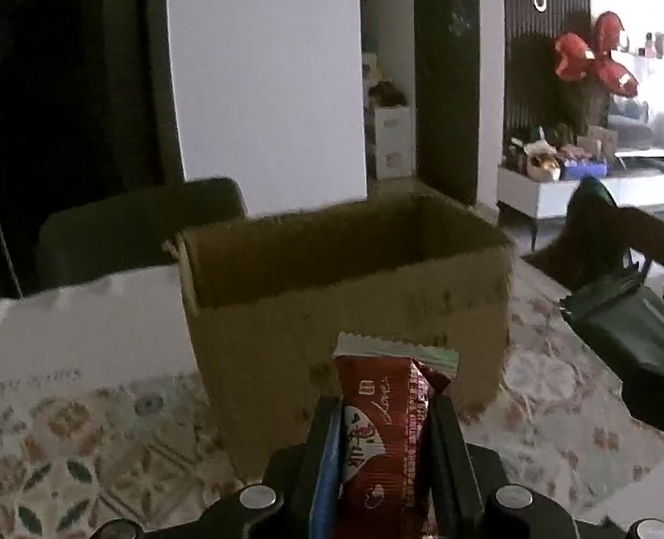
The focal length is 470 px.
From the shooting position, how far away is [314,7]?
127.5cm

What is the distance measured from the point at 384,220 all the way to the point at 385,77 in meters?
3.790

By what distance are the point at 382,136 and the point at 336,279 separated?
10.897 feet

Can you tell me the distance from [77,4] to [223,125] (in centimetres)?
70.1

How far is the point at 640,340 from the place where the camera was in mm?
133

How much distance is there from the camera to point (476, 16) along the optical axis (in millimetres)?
2471

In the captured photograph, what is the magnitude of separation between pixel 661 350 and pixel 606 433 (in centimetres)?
24.8

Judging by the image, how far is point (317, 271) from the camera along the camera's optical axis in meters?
0.425

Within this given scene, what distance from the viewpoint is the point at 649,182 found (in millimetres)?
2406

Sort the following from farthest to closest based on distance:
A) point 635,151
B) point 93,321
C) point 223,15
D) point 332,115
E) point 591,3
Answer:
point 635,151 > point 591,3 > point 332,115 > point 223,15 > point 93,321

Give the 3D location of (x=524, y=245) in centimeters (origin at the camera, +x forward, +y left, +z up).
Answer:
(236.6, -103.7, 13.9)

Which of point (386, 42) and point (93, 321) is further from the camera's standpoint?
point (386, 42)

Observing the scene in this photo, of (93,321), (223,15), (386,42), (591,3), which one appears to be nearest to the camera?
(93,321)

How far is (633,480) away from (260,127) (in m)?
1.345

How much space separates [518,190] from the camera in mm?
2342

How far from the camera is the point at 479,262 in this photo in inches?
11.83

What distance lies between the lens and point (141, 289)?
0.632m

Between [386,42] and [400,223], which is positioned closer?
[400,223]

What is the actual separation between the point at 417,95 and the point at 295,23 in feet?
7.794

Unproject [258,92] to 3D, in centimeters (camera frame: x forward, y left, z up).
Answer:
(134.2, 23.1, 53.7)

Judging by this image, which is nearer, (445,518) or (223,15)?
(445,518)

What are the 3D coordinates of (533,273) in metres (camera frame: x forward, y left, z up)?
(0.578, -0.266, -0.003)

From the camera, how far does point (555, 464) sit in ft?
0.992
